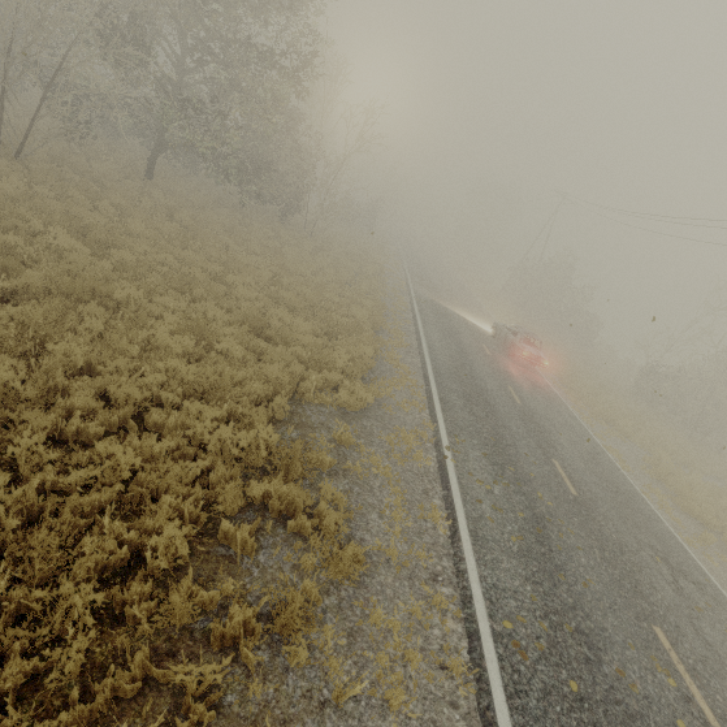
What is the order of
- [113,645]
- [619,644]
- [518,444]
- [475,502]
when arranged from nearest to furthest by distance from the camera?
[113,645] → [619,644] → [475,502] → [518,444]

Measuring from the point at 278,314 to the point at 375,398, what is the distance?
387 cm

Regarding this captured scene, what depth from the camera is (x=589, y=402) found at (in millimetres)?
20279

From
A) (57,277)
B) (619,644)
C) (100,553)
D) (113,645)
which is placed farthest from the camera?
(57,277)

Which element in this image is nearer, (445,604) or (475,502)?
(445,604)

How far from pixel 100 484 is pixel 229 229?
15.4 meters

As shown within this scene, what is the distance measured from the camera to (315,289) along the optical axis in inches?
639

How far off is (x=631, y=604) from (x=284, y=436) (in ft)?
23.1

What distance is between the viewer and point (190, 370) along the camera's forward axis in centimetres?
761

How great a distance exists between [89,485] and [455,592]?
17.2 ft

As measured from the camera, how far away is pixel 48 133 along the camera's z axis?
14173mm

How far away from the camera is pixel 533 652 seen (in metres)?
5.58

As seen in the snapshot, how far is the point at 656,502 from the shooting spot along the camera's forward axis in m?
13.0

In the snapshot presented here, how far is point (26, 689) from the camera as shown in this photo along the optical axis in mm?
3579

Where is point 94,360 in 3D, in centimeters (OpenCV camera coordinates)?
(-453, -4, 719)

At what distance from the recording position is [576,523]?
9.03m

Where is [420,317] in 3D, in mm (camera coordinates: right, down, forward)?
(2851, -2226, 20441)

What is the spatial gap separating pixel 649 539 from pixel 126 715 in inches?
441

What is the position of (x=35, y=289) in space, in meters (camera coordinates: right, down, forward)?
(-6.28, -1.42, 8.24)

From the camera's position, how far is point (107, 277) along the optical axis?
33.6ft

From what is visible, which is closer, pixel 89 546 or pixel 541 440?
pixel 89 546

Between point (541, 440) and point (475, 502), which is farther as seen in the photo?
point (541, 440)

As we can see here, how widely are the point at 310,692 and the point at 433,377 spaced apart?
10296mm
